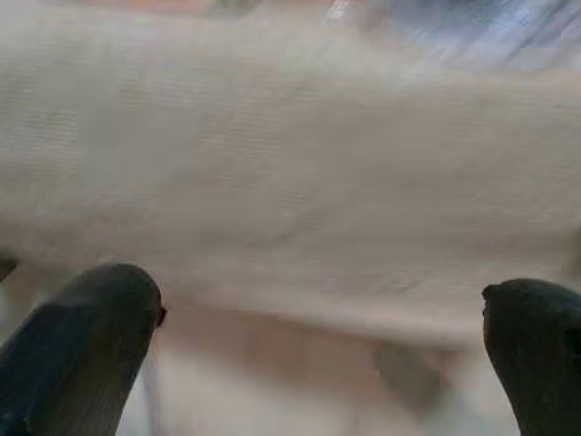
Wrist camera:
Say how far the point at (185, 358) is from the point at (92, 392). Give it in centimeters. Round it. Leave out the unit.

16

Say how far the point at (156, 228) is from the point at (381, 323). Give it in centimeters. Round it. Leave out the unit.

8

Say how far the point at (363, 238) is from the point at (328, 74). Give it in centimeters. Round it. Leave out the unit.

5

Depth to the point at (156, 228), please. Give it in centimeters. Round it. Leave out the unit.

16

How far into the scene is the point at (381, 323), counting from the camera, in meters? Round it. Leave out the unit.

0.17

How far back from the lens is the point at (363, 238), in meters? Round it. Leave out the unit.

0.15

